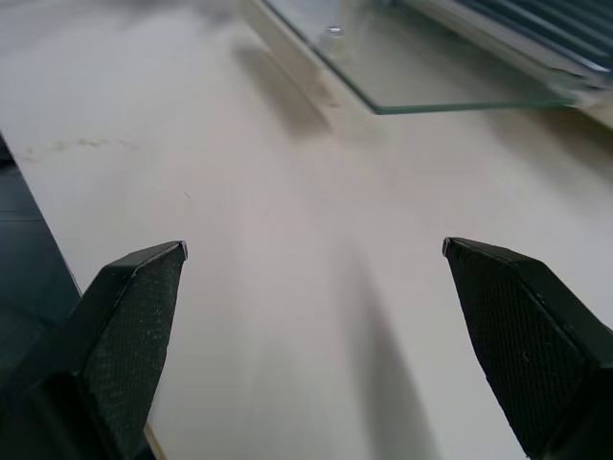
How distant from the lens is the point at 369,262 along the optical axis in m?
0.153

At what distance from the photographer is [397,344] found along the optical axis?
0.425 ft

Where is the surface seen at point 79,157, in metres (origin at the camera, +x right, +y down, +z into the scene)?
(-0.113, -0.036, 0.193)

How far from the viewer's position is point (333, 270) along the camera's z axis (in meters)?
0.150

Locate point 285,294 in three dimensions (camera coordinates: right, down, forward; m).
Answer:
(-0.006, 0.025, 0.141)

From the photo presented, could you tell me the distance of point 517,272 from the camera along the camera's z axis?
7.2 centimetres

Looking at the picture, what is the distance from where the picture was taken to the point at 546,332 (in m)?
0.064

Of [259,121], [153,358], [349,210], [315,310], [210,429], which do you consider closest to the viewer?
[153,358]

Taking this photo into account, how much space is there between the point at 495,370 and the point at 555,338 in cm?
1.9

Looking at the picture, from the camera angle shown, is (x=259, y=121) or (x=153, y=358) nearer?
(x=153, y=358)

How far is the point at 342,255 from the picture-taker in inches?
6.11

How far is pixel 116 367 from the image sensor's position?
6.3 centimetres

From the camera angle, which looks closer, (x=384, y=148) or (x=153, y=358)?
(x=153, y=358)

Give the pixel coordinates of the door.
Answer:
(421, 72)

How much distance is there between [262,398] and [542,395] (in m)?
0.077

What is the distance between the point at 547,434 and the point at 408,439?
5.5cm

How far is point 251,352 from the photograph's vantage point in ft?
0.410
